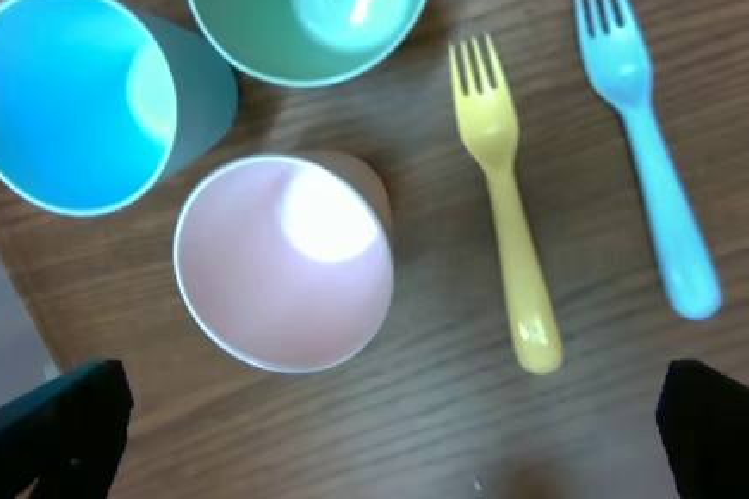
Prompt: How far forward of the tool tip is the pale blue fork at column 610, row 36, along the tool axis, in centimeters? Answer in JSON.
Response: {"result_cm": 17}

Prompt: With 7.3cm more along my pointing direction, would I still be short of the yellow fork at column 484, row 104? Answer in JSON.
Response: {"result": true}

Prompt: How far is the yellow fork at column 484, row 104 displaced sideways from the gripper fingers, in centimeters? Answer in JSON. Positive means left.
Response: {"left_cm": -4}

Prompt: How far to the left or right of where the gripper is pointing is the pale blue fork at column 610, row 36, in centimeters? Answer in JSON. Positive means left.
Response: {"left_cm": -9}

